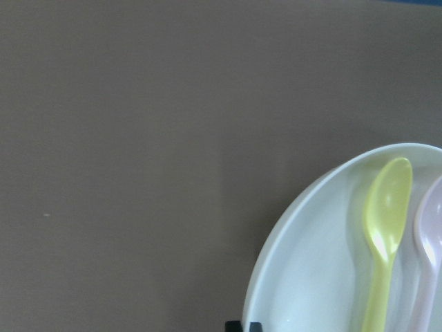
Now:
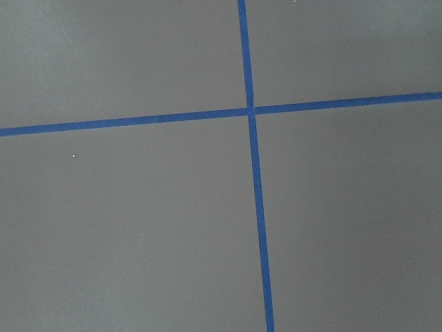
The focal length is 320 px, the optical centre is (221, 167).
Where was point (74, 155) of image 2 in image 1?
out of view
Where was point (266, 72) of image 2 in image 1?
out of view
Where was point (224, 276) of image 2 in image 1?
out of view
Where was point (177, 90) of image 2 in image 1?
out of view
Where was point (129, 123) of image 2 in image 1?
out of view
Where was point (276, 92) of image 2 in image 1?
out of view
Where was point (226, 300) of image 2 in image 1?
out of view
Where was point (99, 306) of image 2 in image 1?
out of view
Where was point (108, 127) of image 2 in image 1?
out of view
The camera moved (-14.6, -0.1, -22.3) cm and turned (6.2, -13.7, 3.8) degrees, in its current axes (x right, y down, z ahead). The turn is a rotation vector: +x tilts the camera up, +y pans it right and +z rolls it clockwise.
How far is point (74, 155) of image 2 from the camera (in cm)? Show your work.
In image 1: out of view, so can't triangulate
Estimated depth: about 42.3 cm
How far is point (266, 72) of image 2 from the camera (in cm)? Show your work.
In image 1: out of view, so can't triangulate
Estimated depth: about 42.0 cm
